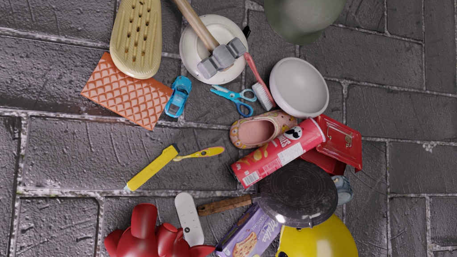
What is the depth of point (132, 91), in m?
0.894
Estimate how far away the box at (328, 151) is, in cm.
112.2
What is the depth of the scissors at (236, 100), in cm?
105.7
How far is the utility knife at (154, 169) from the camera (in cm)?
95.0
